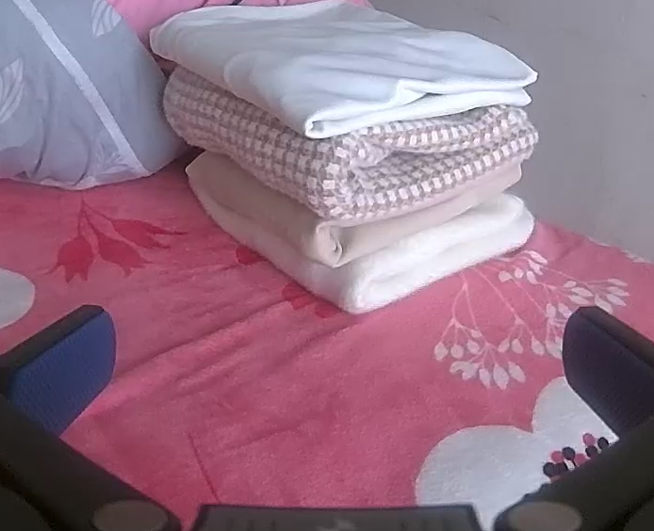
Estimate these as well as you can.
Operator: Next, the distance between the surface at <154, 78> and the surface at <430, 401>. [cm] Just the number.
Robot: 44.4
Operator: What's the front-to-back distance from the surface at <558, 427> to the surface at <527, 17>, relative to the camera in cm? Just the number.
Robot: 93.6
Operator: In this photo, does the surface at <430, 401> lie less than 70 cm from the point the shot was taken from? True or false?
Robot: True.
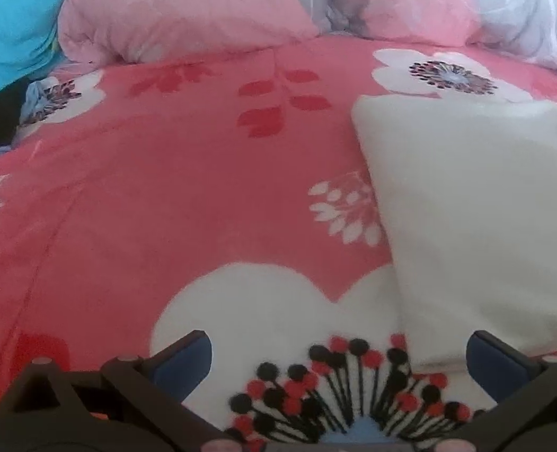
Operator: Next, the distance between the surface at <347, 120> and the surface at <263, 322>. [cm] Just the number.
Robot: 26.5
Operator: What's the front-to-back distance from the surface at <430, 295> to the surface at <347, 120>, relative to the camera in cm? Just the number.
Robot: 20.3
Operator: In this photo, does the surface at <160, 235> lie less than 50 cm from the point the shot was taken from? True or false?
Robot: True.
